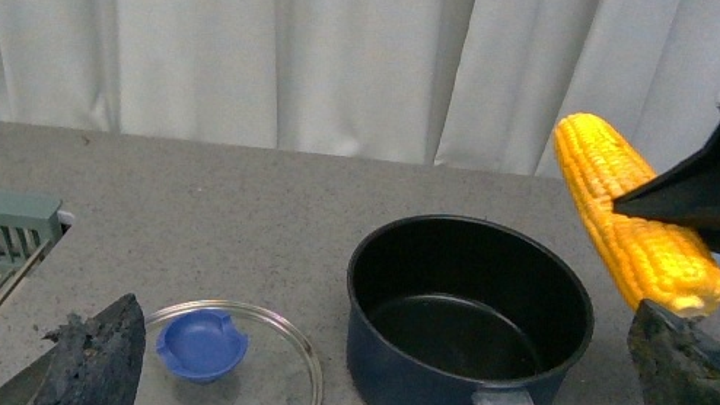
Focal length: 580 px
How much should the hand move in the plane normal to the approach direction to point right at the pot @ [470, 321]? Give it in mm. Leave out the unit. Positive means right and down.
[108, 256]
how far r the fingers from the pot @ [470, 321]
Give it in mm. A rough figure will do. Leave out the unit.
406
